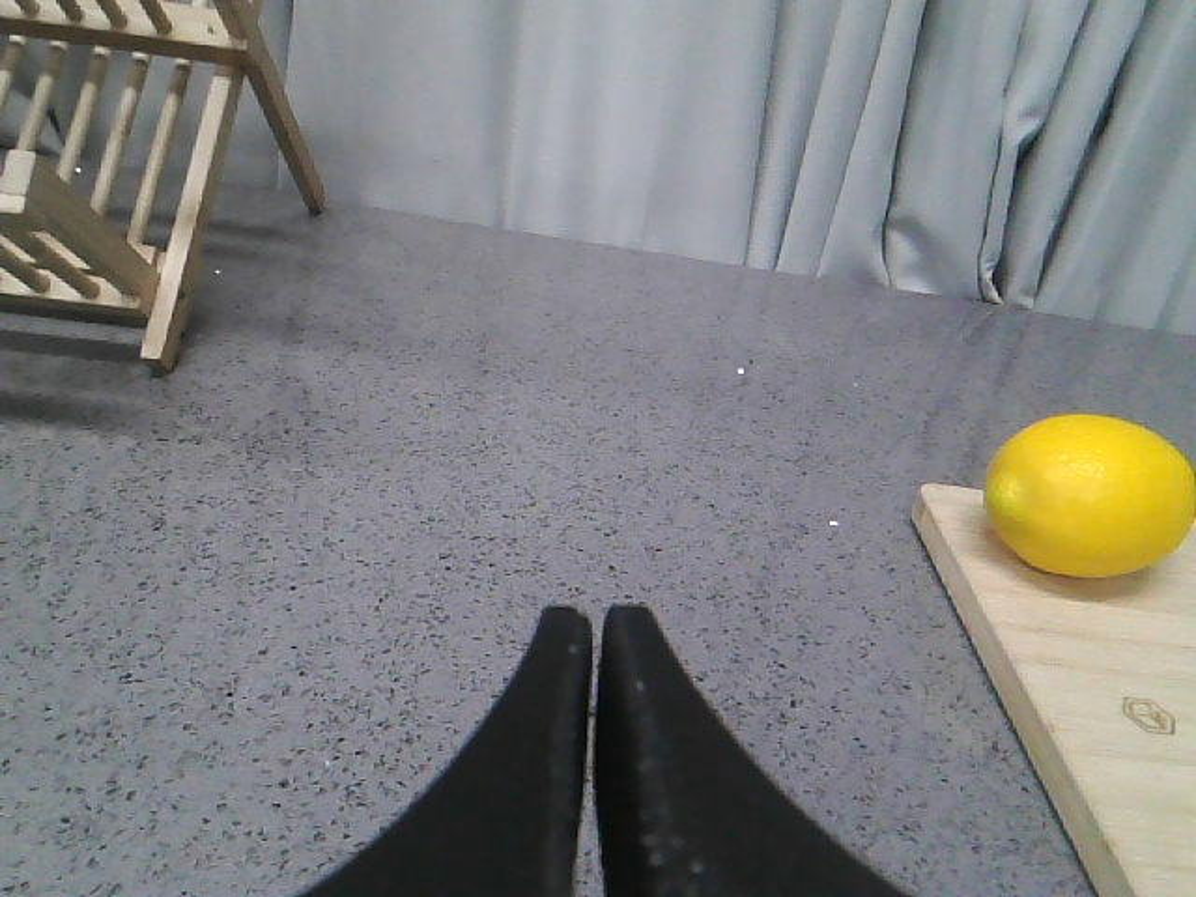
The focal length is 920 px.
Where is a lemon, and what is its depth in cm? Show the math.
Pixel: (1090, 496)
Opposite edges: (1090, 415), (1090, 576)
Span in pixels = 576 - 415 = 161 px
Physical span: about 6.4 cm
Distance from the camera = focal length * physical span / span in pixels = 920 * 6.4 / 161 = 36.6 cm
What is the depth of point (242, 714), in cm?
29.0
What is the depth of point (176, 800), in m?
0.261
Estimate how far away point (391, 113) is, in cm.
70.0
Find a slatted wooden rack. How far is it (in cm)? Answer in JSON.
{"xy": [81, 262], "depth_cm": 42.9}
